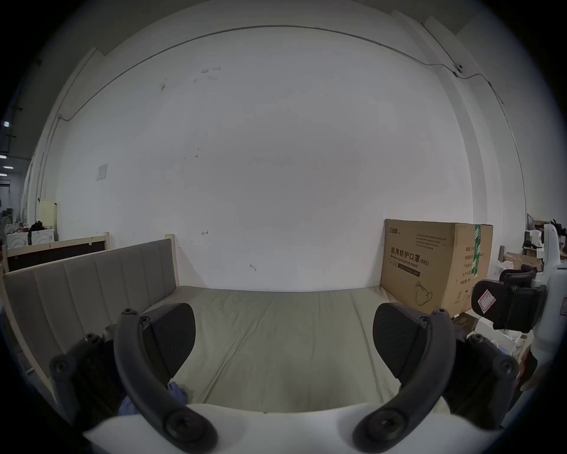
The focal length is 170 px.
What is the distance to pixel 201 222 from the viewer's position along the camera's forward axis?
105.1 cm

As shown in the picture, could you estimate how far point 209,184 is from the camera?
1.035 meters

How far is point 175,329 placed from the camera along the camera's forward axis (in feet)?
0.207

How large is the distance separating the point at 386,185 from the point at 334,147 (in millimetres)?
462

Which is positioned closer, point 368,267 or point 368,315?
point 368,315

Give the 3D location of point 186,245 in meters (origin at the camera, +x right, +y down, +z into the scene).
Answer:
(-0.691, 0.123, 1.058)

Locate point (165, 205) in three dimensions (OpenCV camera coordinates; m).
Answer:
(-0.870, -0.164, 1.037)

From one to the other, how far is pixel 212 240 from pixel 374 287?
3.912ft

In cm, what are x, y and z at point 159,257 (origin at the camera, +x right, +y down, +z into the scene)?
(-78.1, 18.5, 85.5)

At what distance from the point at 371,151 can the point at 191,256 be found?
4.872 feet

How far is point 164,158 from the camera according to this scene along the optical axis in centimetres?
101.2

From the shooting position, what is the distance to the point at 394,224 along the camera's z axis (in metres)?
0.970

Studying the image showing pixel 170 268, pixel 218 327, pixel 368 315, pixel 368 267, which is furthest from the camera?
pixel 368 267

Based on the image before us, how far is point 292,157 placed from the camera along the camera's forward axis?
1.033 m

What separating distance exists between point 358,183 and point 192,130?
126.1 centimetres

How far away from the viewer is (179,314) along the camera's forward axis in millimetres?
71

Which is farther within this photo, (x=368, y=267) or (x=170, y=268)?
(x=368, y=267)

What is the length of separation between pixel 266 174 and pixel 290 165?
0.538 feet

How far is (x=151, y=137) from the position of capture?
0.992 meters

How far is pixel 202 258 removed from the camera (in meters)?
1.066

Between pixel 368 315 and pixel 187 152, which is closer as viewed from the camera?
pixel 368 315

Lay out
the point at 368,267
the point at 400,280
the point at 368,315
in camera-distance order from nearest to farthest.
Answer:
the point at 368,315, the point at 400,280, the point at 368,267

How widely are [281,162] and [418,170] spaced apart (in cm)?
111.8
